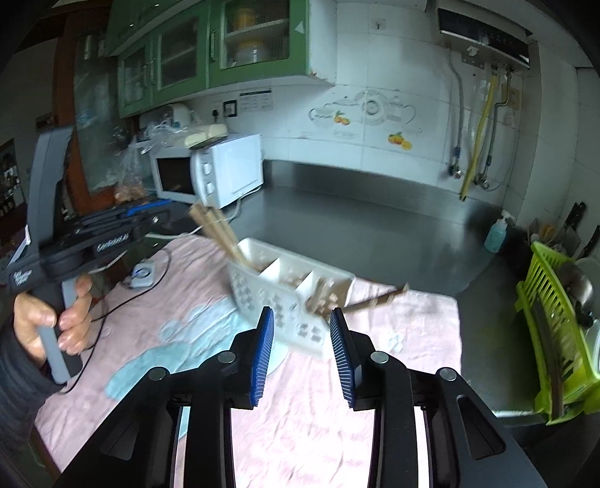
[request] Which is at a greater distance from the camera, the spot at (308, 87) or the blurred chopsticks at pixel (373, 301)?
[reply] The spot at (308, 87) is further away.
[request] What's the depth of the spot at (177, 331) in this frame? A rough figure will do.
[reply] Its depth is about 38 cm.
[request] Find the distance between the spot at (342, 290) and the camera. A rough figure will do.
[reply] The depth is 32 cm.
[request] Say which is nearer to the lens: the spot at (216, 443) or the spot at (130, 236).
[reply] The spot at (216, 443) is closest.
